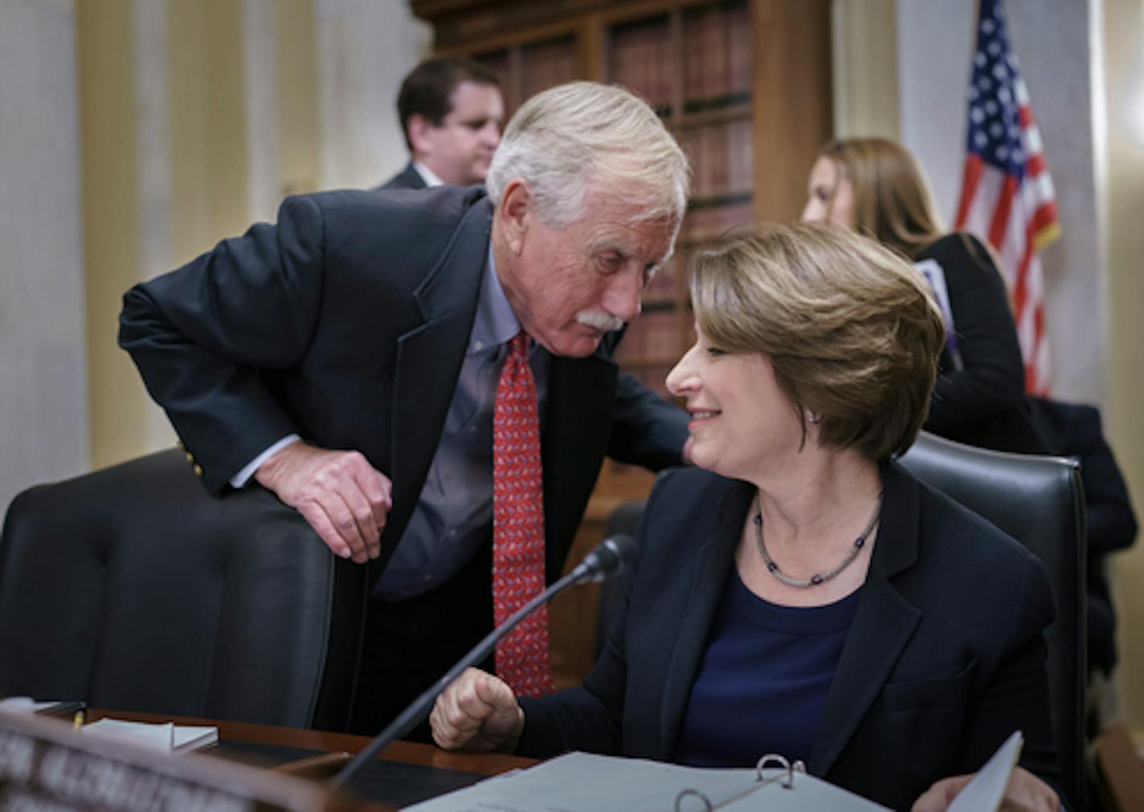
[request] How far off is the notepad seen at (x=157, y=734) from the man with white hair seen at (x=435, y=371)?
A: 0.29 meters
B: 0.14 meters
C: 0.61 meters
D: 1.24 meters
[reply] C
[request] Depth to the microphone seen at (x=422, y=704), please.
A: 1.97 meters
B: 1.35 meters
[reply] B
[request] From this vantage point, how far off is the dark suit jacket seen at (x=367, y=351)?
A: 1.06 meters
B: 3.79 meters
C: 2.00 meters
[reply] C
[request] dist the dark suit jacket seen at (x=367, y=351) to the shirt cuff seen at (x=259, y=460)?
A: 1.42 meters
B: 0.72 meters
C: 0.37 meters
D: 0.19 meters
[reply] D
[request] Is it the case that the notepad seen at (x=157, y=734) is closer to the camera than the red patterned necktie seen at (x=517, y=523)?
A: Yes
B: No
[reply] A
